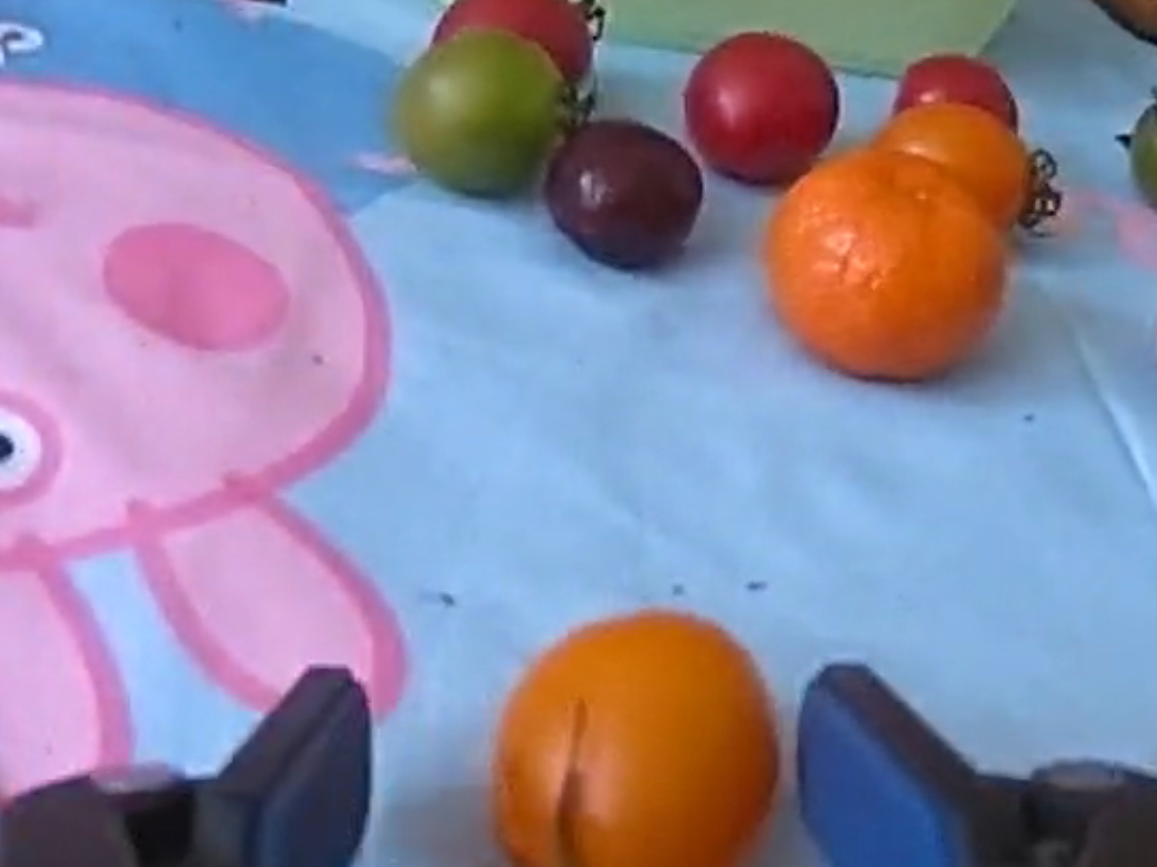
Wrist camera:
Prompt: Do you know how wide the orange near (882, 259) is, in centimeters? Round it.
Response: 4 cm.

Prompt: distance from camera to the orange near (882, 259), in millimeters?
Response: 241 mm.

